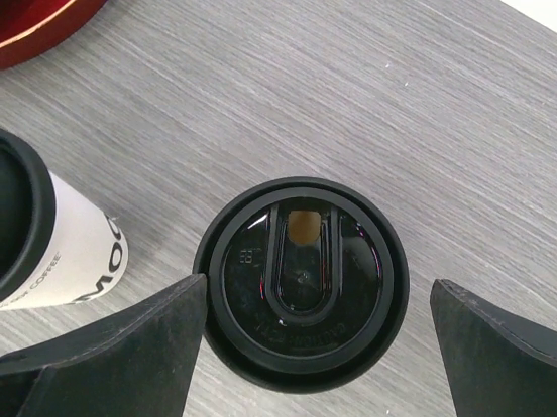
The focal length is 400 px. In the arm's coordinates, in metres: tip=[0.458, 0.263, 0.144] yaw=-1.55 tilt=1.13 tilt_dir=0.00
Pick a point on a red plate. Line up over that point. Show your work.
Red plate: at (34, 25)
Going straight down, the gripper lands at: (317, 288)
Gap right in the picture ≈ -0.196 m
Gap up in the picture ≈ 0.192 m
Picture right, in the arm's axes = (cos(yaw), sin(yaw)) = (cos(-1.55), sin(-1.55)) = (0.021, -1.000)
Picture up, in the arm's axes = (-sin(yaw), cos(yaw)) = (1.000, 0.021)
Move = gap right * picture right + gap up * picture up = -0.196 * (0.021, -1.000) + 0.192 * (1.000, 0.021) = (0.188, 0.200) m
Target = tip + move = (0.458, 0.263) + (0.188, 0.200) = (0.646, 0.463) m
Length of the move = sqrt(0.188^2 + 0.200^2) = 0.274 m
Lined up before the move (within 0.02 m)? 0.274 >= 0.02, so no
